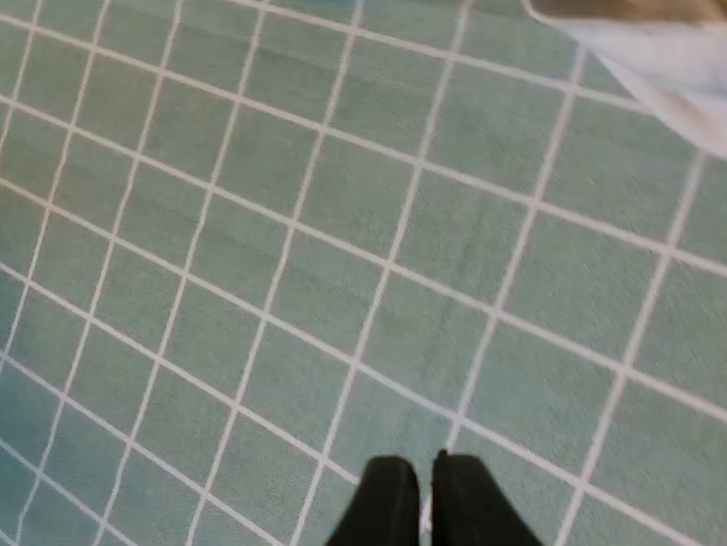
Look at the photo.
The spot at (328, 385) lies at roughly thirty-five centimetres from the camera.
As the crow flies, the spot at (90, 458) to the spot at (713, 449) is twenty-seven centimetres.
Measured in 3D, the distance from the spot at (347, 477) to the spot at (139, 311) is twelve centimetres.
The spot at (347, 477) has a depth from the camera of thirty-five centimetres.
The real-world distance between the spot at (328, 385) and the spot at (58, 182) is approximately seventeen centimetres.
